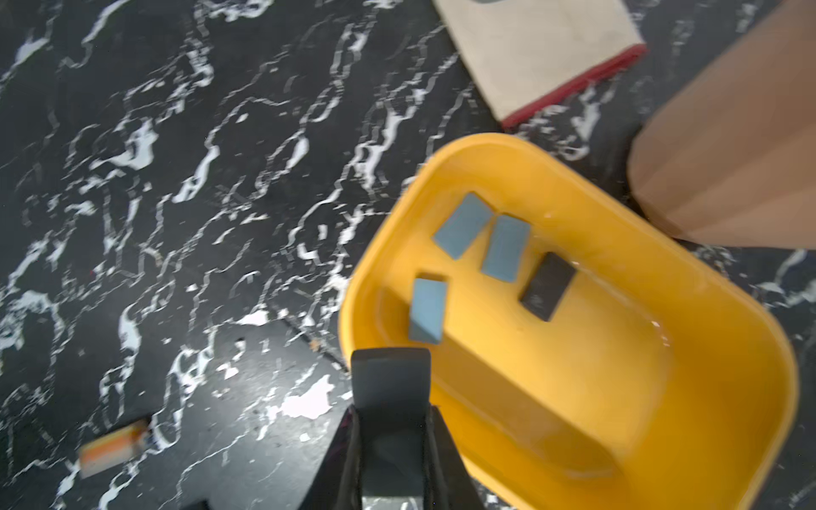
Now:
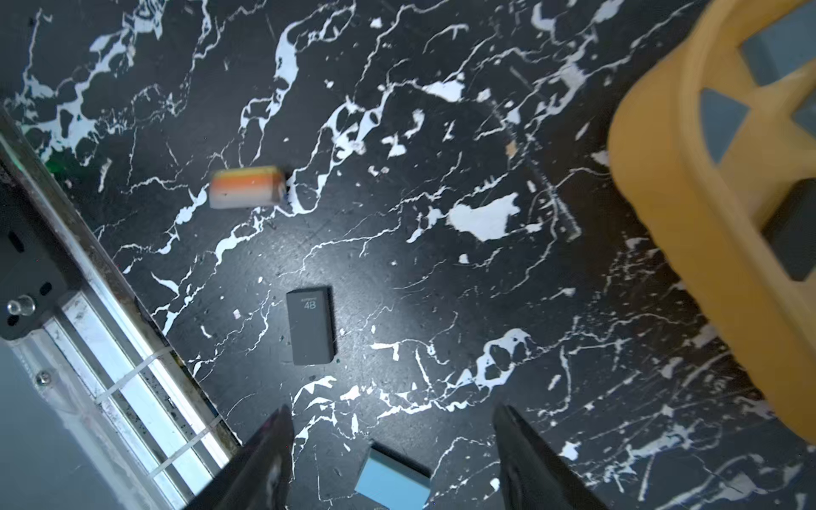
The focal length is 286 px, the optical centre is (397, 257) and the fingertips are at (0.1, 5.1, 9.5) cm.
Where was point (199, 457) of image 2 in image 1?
out of view
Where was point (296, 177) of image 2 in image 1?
[157, 419]
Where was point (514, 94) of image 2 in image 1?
[303, 306]
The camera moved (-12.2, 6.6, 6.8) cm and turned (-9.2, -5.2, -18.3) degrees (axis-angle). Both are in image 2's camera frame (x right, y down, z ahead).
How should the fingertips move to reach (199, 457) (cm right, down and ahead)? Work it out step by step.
Same point in image 1: out of view, so can't triangulate
Depth ≈ 20.4 cm
Right of the camera ≈ -14.1 cm
Down from the camera ≈ 13.3 cm
Offset = (right, down, depth) - fingertips = (-14.1, 13.3, 20.4) - (0.1, 5.1, 9.5) = (-14.2, 8.2, 10.9) cm
Between the fingers? no
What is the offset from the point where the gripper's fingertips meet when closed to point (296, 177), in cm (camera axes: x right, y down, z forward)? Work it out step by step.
Same point in image 1: (157, 419)
Lens distortion: small
Without the rotation = (157, 419) rotated by (9.2, 5.2, 18.3) degrees = (182, 287)
Shift in x = 182 - 296 = -114 px
Pixels from centre = 182 - 397 = -215 px
Depth = (focal length · move right - pixels from centre · move ahead) / shift = (286 · (-12.2) - (-215) · 6.8) / (-114) = (-3489.2 - (-1462)) / (-114) = -2027.2 / (-114) = 17.8 cm
Right of the camera ≈ -6.2 cm
Down from the camera ≈ -4.7 cm
Offset = (right, down, depth) - fingertips = (-6.2, -4.7, 17.8) - (0.1, 5.1, 9.5) = (-6.3, -9.8, 8.3) cm
Between the fingers? no
